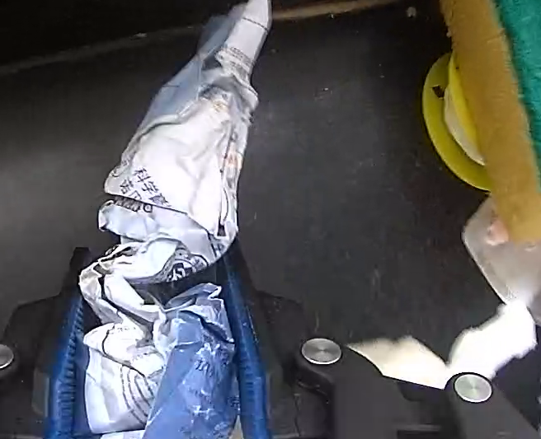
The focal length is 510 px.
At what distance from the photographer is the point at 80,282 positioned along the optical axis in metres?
0.10

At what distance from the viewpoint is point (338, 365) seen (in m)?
0.08

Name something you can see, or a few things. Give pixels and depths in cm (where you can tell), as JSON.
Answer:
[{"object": "green-and-yellow sponge", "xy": [537, 77], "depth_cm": 14.8}, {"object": "yellow lid", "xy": [439, 130]}, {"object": "crumpled blue-and-white wrapper", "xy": [181, 161], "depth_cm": 10.9}]

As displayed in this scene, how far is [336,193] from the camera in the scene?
0.635ft

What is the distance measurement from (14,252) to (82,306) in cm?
7.7

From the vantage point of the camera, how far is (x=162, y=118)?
11.3cm

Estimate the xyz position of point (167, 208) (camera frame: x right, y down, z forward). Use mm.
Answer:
(-22, -2, 106)

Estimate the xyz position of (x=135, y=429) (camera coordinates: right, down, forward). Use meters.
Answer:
(-0.023, 0.040, 0.088)

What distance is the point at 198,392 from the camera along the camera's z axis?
8.7cm

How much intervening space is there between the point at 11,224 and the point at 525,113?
17.5cm

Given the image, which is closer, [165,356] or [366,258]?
[165,356]

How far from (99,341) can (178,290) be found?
0.072 feet

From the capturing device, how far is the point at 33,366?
75mm

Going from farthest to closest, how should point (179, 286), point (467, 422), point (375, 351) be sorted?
point (375, 351) > point (179, 286) > point (467, 422)

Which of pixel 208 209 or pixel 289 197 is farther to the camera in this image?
pixel 289 197

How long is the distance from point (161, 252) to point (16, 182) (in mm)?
86

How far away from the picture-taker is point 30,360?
0.08 metres

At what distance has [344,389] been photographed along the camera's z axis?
0.242ft
